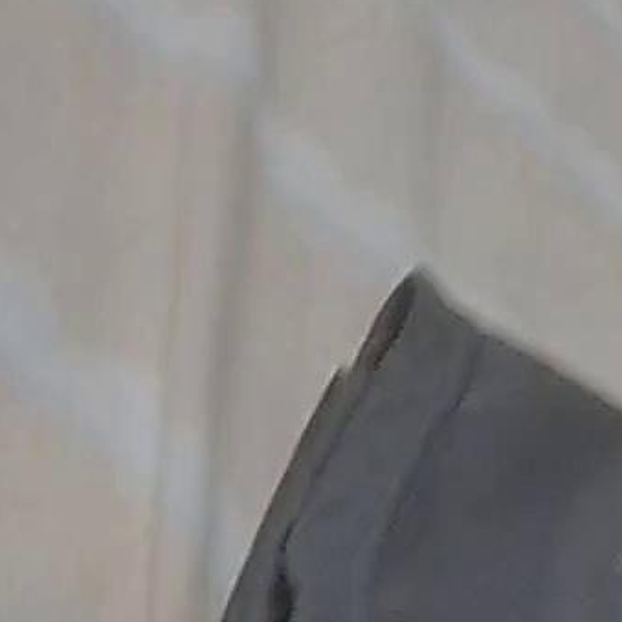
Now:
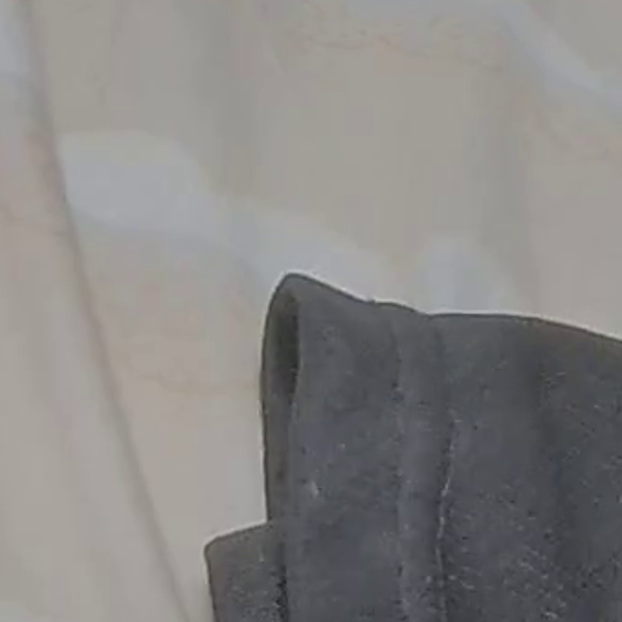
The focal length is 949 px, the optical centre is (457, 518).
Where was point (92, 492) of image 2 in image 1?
[245, 363]
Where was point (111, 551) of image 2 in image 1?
[247, 399]
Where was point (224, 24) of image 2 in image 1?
[388, 90]
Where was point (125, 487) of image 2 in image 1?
[264, 367]
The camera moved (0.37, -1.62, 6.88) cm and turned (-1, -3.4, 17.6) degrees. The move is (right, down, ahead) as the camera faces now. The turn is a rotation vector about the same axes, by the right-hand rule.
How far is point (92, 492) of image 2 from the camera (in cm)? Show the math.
Match in image 1: (245, 363)
Lens distortion: too large to triangulate
Depth ≈ 9.5 cm
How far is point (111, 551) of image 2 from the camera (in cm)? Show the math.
Match in image 1: (247, 399)
Lens distortion: too large to triangulate
Depth ≈ 9.3 cm
